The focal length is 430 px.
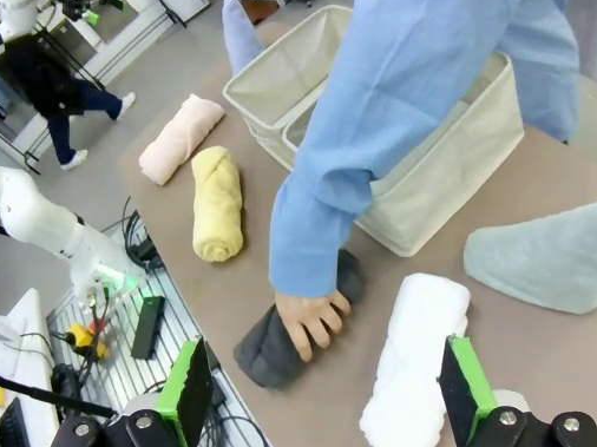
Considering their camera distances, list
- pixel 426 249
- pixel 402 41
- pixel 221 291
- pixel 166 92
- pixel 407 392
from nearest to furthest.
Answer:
1. pixel 402 41
2. pixel 407 392
3. pixel 426 249
4. pixel 221 291
5. pixel 166 92

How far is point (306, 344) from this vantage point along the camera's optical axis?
1.694ft

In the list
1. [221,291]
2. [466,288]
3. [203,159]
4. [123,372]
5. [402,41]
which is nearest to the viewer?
[402,41]

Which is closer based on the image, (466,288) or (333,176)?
(333,176)

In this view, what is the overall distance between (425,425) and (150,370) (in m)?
0.665

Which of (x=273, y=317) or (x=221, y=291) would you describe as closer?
(x=273, y=317)

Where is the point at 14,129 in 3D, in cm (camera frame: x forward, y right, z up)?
(372.7, -297.4, 99.4)

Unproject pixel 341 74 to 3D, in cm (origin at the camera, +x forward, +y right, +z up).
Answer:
(39.2, 4.0, 14.3)

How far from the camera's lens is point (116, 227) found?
1190 mm

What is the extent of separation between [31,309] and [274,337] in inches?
37.45

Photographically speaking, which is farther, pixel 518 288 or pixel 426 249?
pixel 426 249

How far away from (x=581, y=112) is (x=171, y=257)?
1.717m

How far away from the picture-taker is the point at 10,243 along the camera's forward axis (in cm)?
344.0

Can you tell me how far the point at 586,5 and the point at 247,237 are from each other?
2.374m

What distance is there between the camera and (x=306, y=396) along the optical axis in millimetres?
542

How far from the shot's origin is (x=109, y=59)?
158.35 inches

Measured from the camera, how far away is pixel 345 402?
514 mm

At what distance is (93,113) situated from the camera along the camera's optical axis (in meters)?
3.869

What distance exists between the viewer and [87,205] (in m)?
2.942

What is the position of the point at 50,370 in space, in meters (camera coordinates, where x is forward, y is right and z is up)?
(0.949, -0.657, -0.382)

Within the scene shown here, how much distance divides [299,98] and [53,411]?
93.7 cm

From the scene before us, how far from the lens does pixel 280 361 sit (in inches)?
20.27

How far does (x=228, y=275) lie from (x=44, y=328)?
732 mm
